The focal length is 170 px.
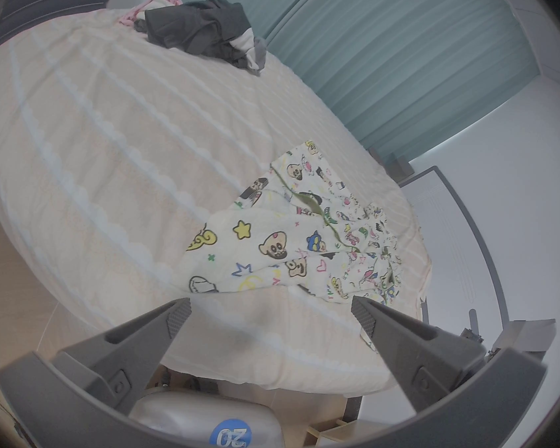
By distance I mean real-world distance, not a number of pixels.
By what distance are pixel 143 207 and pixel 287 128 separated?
0.414 m

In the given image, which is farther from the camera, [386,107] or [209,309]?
[386,107]

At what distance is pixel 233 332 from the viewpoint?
16.0 cm

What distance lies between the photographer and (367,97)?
1168mm

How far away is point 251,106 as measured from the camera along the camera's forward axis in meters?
0.356

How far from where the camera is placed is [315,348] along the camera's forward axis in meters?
0.216

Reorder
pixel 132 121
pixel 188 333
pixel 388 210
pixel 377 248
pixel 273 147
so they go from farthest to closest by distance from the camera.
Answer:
pixel 388 210
pixel 377 248
pixel 273 147
pixel 132 121
pixel 188 333

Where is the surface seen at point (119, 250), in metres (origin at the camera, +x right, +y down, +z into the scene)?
(-0.145, 0.025, 0.117)

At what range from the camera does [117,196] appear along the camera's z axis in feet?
0.418

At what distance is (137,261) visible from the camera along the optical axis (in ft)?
0.412

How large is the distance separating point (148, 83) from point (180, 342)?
0.382 meters

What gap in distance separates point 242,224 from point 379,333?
0.598ft

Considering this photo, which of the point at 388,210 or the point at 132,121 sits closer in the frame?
the point at 132,121

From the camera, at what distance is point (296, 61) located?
108.2cm

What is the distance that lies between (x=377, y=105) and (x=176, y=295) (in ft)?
5.928

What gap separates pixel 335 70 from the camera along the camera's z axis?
1.073 meters

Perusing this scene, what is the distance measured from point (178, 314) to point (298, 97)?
34.74 inches

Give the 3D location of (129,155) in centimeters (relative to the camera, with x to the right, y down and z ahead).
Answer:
(-17.2, -7.7, 14.6)

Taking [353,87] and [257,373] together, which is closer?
[257,373]

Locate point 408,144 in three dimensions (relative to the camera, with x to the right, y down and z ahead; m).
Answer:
(1.294, -0.777, 1.374)

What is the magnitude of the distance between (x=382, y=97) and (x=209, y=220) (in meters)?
1.731

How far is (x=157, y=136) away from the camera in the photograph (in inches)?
7.00

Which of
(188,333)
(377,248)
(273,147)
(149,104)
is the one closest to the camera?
(188,333)
